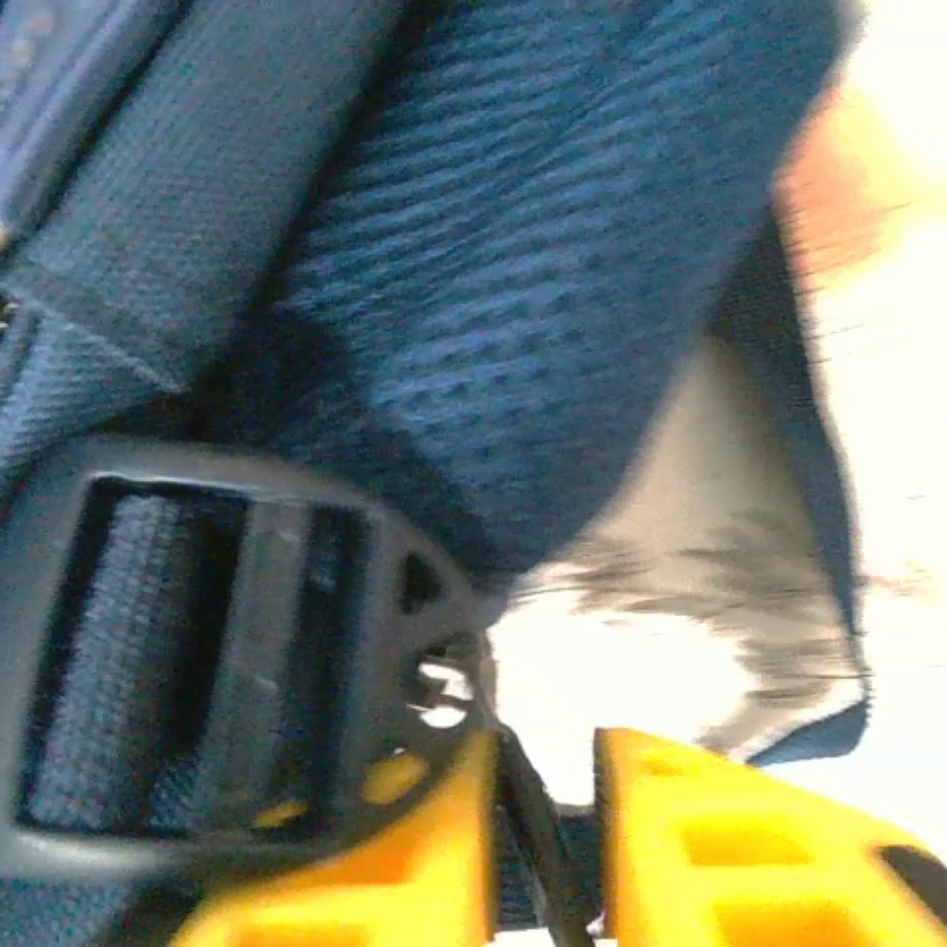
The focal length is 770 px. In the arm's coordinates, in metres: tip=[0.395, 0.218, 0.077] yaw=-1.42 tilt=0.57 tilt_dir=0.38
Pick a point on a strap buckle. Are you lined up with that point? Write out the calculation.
Strap buckle: pixel (196, 650)
Spot straight below the gripper: (548, 766)
Offset right in the picture: about -0.027 m
Offset up in the picture: about 0.017 m
Picture right, in the arm's axes = (cos(yaw), sin(yaw)) = (cos(-1.42), sin(-1.42)) = (0.150, -0.989)
Picture up, in the arm's axes = (-sin(yaw), cos(yaw)) = (0.989, 0.150)
Move = offset right * picture right + offset up * picture up = -0.027 * (0.150, -0.989) + 0.017 * (0.989, 0.150) = (0.013, 0.029) m
New position = tip + move = (0.395, 0.218) + (0.013, 0.029) = (0.408, 0.247) m
Distance to move = sqrt(0.013^2 + 0.029^2) = 0.032 m
Lined up (within 0.02 m)? 0.032 >= 0.02, so no
